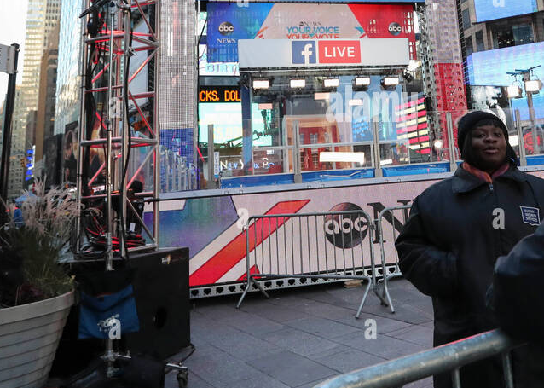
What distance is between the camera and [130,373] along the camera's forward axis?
188 inches

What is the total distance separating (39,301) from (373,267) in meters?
4.35

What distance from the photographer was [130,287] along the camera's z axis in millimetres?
5231

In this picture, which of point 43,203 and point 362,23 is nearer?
point 43,203

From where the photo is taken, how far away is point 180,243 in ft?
29.6

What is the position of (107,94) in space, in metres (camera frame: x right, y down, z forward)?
(-1.78, -1.15, 5.91)

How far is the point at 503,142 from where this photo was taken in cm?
260

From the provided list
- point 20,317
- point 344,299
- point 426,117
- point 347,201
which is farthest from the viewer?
point 426,117

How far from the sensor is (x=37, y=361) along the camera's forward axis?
4823mm

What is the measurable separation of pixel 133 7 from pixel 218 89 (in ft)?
39.1

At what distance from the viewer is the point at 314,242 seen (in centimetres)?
892

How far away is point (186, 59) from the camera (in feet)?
50.5

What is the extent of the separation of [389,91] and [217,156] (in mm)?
9420

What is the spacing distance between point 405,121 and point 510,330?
36.3 ft

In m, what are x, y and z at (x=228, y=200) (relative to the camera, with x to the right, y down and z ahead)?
(-0.68, 0.09, 9.02)

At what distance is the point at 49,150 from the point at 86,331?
77773mm

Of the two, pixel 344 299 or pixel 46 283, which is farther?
pixel 344 299

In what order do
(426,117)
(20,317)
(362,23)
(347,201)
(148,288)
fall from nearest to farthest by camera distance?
(20,317)
(148,288)
(347,201)
(426,117)
(362,23)

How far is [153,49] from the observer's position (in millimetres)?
6285

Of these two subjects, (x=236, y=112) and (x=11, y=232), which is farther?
(x=236, y=112)

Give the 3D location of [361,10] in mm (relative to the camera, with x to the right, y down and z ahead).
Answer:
(3132, -6431, 16331)

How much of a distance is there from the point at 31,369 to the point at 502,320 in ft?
14.6

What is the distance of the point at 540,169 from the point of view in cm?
1008
